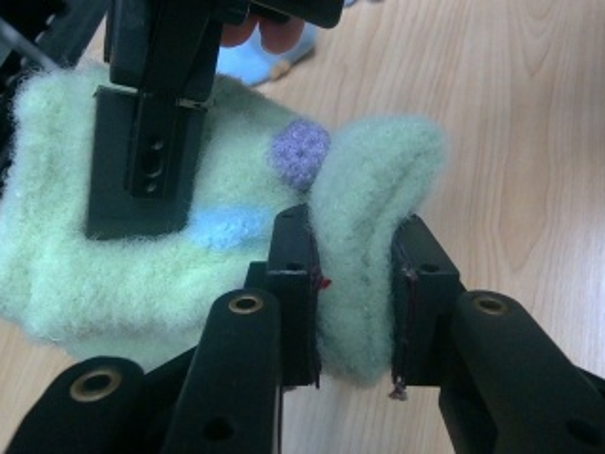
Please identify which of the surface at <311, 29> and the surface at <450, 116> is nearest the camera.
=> The surface at <450, 116>.
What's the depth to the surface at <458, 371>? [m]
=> Approximately 0.070 meters.
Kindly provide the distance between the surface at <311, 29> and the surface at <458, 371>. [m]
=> Approximately 0.322 meters.
